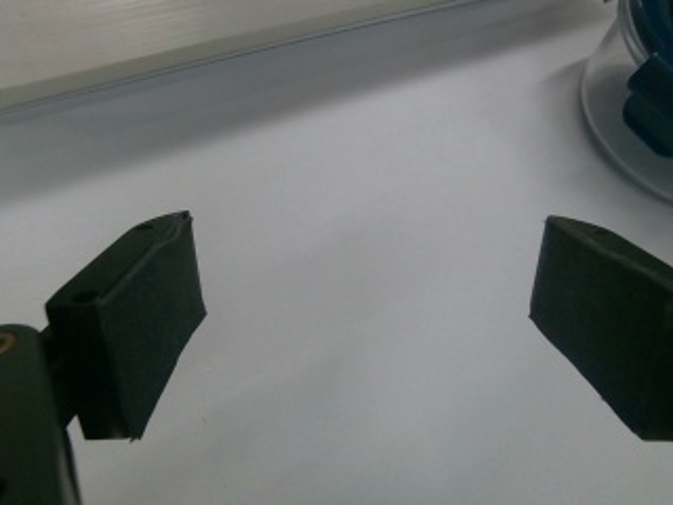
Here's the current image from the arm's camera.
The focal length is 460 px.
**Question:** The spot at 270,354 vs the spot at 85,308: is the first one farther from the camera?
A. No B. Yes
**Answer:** B.

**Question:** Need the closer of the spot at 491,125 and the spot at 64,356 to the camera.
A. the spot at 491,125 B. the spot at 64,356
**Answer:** B.

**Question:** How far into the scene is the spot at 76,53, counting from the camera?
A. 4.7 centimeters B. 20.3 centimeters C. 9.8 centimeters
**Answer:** B.

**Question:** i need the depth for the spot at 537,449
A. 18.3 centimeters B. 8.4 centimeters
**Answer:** A.

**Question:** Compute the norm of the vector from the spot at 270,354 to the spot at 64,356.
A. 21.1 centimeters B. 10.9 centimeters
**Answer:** B.

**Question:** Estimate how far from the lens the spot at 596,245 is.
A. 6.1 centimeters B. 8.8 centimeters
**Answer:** B.

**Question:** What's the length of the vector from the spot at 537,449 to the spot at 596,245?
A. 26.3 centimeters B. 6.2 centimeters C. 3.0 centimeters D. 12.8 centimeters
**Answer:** D.

